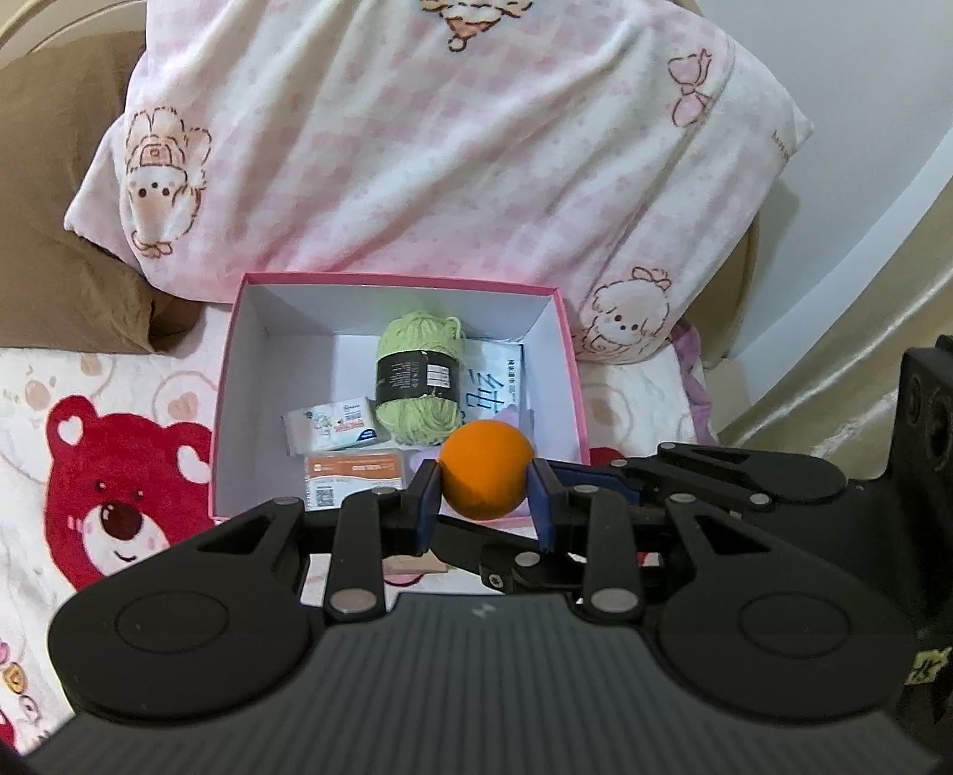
Down or up in the picture: which way must the pink checked pillow @ (452, 149) go to end up at the pink box @ (572, 381)?
[1] up
[2] down
[2]

Hey, quick question: would the small white tissue pack be narrow enough for the gripper if the fingers open to 20mm?
[1] No
[2] Yes
[1]

quick one: does the small white tissue pack move right or left to get to the orange ball?
[1] left
[2] right
[2]

Does sliding the orange ball across to the pink checked pillow @ (452, 149) bring it closer to the camera or take it farther from the camera?
[1] farther
[2] closer
[1]

In the photo, compared with the pink checked pillow @ (452, 149), is the orange ball down or up?
[1] down
[2] up
[1]

Imagine the robot picked up the small white tissue pack and placed it at the orange ball. Would it have moved the object closer to the camera or farther from the camera?
[1] farther
[2] closer
[2]

